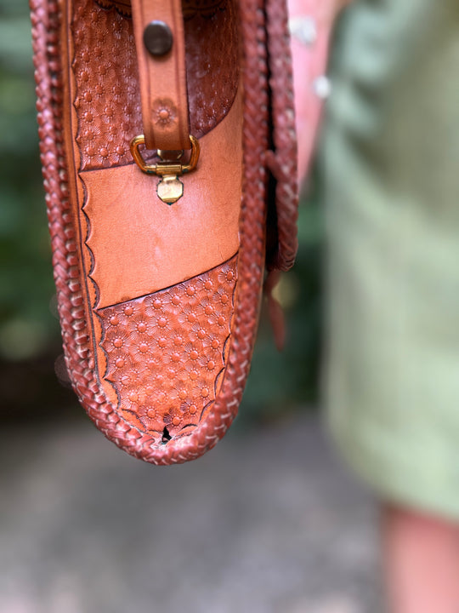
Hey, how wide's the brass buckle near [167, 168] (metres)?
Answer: Approx. 0.027 m
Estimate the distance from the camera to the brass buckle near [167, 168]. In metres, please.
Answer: Approx. 0.383 m
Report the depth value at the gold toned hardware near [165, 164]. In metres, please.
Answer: Approx. 0.384 m
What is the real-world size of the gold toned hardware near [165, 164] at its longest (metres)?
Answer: Approx. 0.026 m
